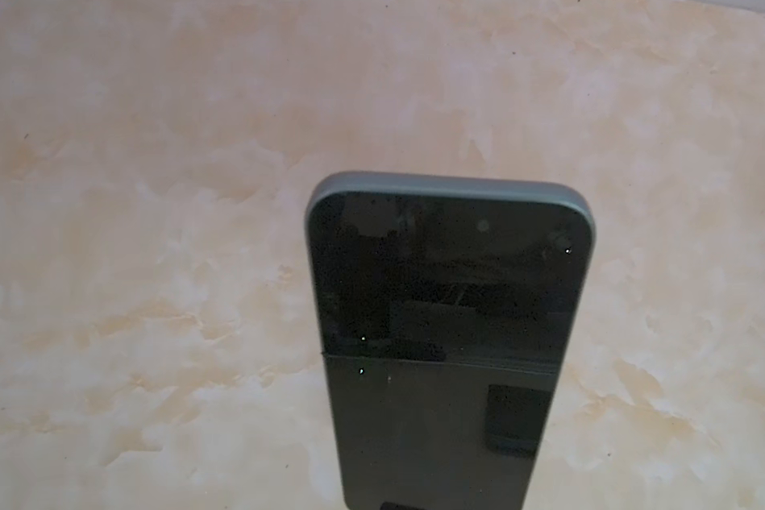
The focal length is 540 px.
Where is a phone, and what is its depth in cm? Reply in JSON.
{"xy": [446, 263], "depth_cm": 13.7}
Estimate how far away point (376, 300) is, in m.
0.138
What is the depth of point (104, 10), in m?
0.307
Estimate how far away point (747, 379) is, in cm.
28.6
